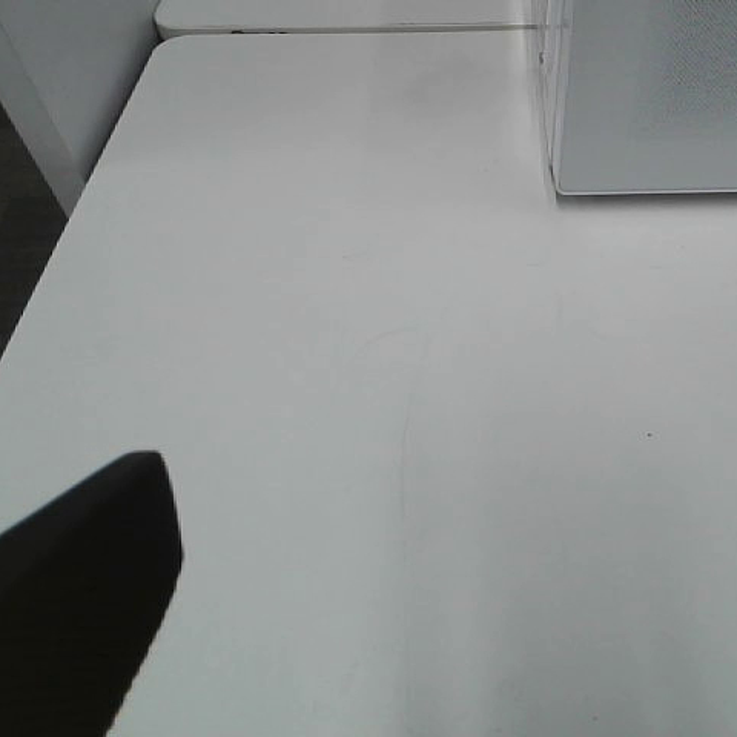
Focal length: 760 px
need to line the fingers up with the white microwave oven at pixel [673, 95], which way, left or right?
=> Right.
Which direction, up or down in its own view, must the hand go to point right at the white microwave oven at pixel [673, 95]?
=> Up.
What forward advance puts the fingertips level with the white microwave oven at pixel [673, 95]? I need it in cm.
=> 38.0 cm.
